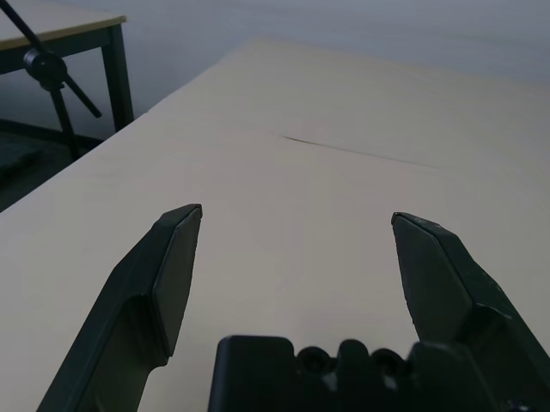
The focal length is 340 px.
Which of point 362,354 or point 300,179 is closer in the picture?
point 362,354

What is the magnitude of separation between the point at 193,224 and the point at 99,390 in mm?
58

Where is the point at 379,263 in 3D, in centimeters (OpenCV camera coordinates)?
(8.0, 4.3, 25.8)

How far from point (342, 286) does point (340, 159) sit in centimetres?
19.2

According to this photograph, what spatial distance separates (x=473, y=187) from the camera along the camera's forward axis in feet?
1.185

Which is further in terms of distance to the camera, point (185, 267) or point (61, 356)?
point (61, 356)

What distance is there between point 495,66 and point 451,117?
82.3cm

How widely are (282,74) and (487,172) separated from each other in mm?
411

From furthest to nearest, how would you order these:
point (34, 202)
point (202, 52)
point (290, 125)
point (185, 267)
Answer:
1. point (202, 52)
2. point (290, 125)
3. point (34, 202)
4. point (185, 267)

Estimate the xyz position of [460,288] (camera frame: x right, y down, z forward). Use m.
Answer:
(0.044, 0.019, 0.079)

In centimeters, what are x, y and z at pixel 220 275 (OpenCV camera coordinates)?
(-3.7, 4.7, 23.7)

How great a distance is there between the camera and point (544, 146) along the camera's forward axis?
46.6 centimetres

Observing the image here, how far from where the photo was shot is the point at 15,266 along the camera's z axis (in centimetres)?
22.7

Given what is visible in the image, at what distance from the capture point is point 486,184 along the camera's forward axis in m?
0.370

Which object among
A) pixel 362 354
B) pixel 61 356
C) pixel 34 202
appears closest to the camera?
pixel 362 354

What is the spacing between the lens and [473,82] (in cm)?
71.0

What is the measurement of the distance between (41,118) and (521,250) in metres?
2.161

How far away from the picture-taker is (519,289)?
24.7cm

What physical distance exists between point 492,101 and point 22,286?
72.7 centimetres

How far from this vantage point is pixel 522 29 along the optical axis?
1.050m

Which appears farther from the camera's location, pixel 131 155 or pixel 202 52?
pixel 202 52

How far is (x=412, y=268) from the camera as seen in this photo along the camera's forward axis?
0.347 ft

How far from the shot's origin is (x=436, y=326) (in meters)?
0.089
